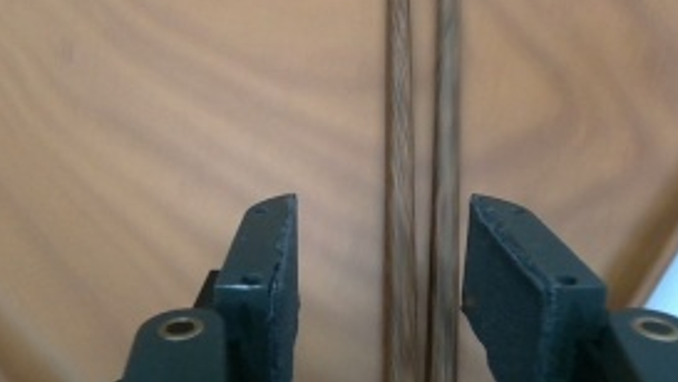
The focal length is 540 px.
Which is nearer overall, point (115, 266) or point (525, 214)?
point (525, 214)

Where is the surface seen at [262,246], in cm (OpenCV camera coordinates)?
(-1.2, 0.8, 8.1)

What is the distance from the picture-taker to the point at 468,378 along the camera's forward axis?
0.404ft

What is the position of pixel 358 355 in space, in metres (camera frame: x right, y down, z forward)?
(0.005, 0.039, 0.126)

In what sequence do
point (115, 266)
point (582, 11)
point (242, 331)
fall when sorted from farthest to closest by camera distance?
point (582, 11)
point (115, 266)
point (242, 331)

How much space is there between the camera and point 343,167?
14.3 centimetres

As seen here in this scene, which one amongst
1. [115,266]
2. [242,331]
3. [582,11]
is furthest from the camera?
[582,11]

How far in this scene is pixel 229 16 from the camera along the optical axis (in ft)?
0.534

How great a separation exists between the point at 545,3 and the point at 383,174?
74 millimetres

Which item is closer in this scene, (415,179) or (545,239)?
(545,239)

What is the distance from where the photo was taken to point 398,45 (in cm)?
15.7

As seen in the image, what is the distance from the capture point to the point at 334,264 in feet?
0.439

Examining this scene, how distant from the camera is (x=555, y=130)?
14.6 cm

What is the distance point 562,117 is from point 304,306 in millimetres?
86

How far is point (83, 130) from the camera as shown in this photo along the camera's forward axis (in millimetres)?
150

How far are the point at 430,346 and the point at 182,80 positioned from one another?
10.0 centimetres

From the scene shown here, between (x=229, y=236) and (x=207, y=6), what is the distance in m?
0.074

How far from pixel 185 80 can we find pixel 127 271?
2.22 inches

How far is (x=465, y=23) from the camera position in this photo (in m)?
0.159

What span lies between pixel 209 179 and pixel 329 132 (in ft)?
0.113

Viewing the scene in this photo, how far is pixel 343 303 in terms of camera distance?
0.427ft

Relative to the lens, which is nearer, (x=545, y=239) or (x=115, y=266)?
(x=545, y=239)

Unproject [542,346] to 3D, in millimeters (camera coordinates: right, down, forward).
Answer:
(27, 21, 71)
